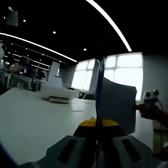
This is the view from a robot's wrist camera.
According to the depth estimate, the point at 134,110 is 24 cm from the camera.
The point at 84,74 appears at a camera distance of 417 cm.
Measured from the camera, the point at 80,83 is 425 cm away.
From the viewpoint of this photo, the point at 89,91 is 354 cm away.
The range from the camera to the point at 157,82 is 137 cm.
